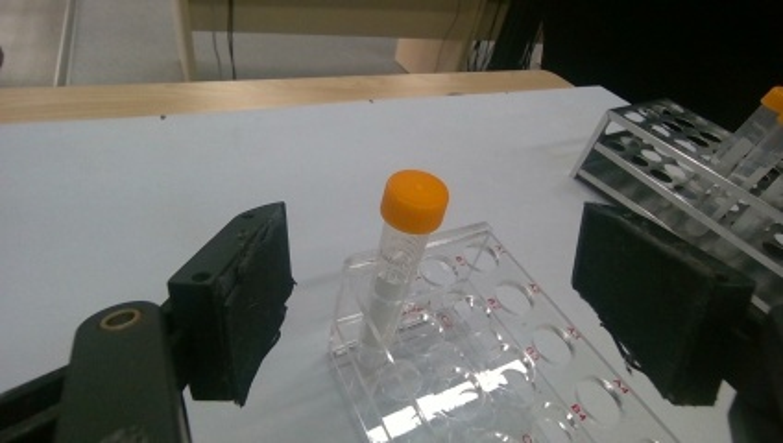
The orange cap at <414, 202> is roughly 19 mm across.
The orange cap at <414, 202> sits 124 mm from the camera.
